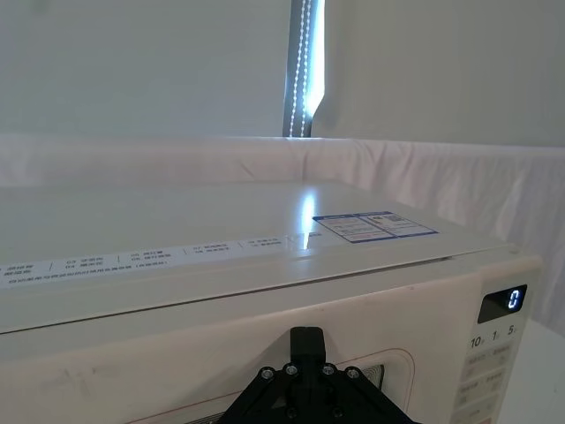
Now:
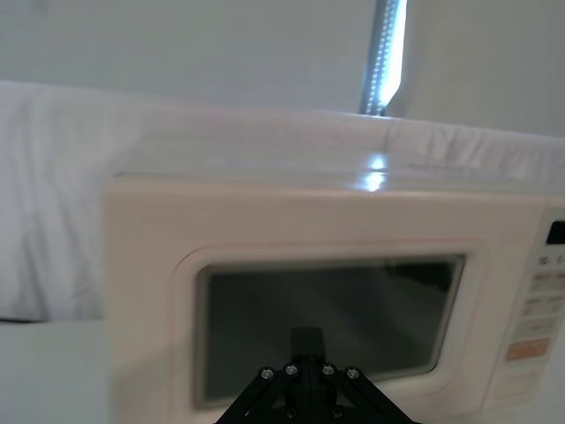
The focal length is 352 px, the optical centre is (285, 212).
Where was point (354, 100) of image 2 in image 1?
[277, 111]
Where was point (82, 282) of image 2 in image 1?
out of view
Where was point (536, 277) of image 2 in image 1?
[469, 362]
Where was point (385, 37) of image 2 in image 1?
[303, 42]
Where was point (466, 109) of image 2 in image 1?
[398, 115]
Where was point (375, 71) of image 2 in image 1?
[295, 80]
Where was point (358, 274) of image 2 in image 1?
out of view
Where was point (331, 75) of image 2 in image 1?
[247, 86]
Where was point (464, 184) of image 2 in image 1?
[373, 259]
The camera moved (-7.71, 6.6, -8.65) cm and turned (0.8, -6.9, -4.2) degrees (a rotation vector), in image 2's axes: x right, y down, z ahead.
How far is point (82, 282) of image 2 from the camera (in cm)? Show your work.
In image 1: out of view, so can't triangulate
Estimated depth: about 51.8 cm
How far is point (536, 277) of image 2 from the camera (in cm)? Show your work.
In image 1: (469, 362)
Lens distortion: small
Corrected for the turn = (469, 362) rotated by (-0.8, 6.9, 4.2) degrees = (515, 395)
Disparity in y = 395 - 277 = 118 px
Pixels from centre = 395 - 212 = 183 px
Depth = (focal length * move down - pixels from centre * move ahead) / disparity = (352 * 6.6 - 183 * (-8.65)) / 118 = (2323.2 - (-1582.95)) / 118 = 3906.15 / 118 = 33.1 cm
